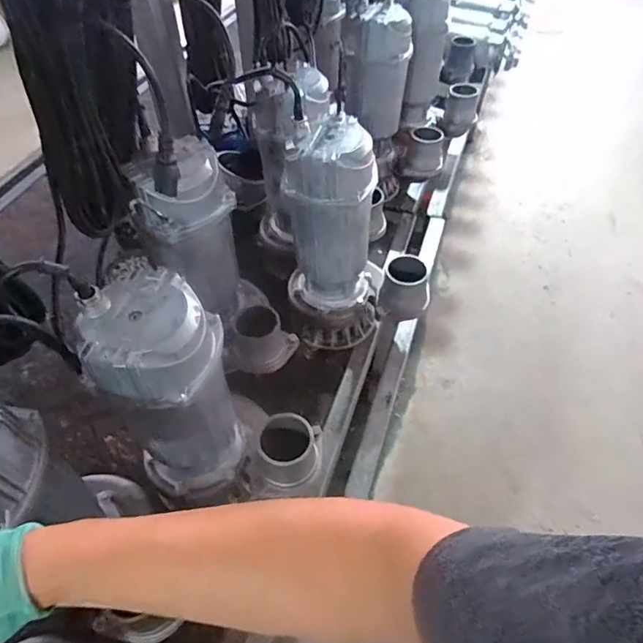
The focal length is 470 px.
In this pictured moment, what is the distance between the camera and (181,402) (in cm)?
45.6

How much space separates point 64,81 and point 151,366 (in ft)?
0.925

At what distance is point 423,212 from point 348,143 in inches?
22.26

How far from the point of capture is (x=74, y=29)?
43.2 cm

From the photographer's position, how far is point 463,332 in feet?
6.618

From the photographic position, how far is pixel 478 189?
271.4 centimetres

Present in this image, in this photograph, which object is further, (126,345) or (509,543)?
(126,345)

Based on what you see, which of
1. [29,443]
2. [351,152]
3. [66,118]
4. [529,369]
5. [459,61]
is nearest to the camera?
[29,443]

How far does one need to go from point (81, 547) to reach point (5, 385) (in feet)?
2.205

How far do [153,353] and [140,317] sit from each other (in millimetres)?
43

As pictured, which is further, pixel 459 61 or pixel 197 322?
pixel 459 61

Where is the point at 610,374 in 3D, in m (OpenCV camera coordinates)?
(1.164, 0.217, 1.898)

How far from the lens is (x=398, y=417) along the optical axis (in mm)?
1695

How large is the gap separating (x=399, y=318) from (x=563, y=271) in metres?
1.583

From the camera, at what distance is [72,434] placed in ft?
2.445

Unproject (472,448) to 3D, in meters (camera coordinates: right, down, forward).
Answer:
(0.517, 0.433, 1.604)

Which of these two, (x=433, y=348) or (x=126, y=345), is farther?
(x=433, y=348)

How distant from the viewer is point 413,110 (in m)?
1.198

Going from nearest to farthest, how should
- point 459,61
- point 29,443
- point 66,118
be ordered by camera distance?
point 29,443 < point 66,118 < point 459,61

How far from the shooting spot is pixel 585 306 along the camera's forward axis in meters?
2.055

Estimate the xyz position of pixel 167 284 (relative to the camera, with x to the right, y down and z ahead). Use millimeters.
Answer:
(-153, -37, 472)

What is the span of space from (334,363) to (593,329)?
5.268 ft

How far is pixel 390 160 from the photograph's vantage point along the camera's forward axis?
1.132 metres
